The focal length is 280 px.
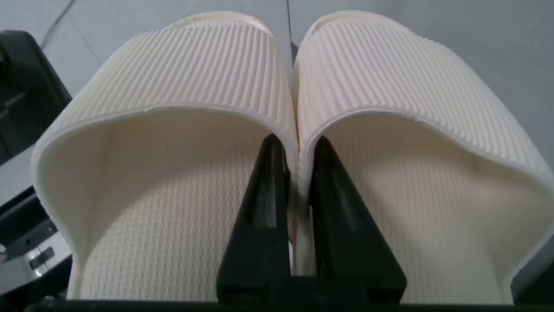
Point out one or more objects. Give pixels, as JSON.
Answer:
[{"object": "white slippers", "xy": [173, 87]}]

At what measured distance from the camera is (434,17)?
355mm
